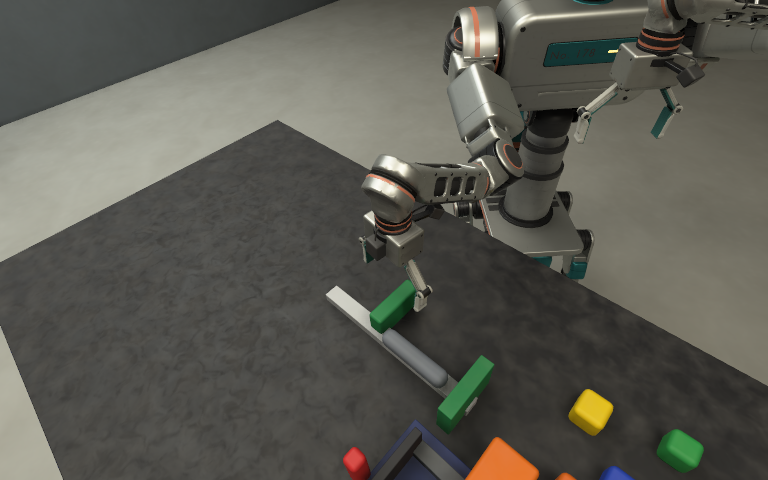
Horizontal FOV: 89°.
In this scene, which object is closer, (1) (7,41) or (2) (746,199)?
(2) (746,199)

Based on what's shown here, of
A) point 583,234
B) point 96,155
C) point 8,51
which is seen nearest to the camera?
point 583,234

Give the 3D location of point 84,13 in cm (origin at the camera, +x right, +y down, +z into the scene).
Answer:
(-257.6, -194.8, 337.0)

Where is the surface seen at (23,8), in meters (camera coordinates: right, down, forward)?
(-2.846, -1.827, 3.093)

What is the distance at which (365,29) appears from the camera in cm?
436.7

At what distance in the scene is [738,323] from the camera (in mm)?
1707

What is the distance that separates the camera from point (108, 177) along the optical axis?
2.727 metres

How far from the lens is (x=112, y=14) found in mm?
3511

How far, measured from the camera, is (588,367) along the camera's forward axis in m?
0.748

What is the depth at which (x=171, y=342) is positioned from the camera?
0.839m

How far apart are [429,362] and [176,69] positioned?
4322mm

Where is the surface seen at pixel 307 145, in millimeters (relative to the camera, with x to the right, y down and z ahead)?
(-258, -319, 1324)

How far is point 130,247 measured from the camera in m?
1.042

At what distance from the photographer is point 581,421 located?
0.655 metres

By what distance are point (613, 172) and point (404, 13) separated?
11.074 feet

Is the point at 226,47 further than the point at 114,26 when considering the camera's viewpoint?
Yes

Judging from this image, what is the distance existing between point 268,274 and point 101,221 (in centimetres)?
57.0

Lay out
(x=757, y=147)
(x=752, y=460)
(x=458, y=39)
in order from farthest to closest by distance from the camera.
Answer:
(x=757, y=147)
(x=458, y=39)
(x=752, y=460)

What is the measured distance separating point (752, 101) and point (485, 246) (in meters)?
3.313

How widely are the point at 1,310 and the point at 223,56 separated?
3.855 m

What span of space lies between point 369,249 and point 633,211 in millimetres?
2099

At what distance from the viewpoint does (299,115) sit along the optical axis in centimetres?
315.6

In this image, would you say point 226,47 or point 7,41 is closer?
point 7,41
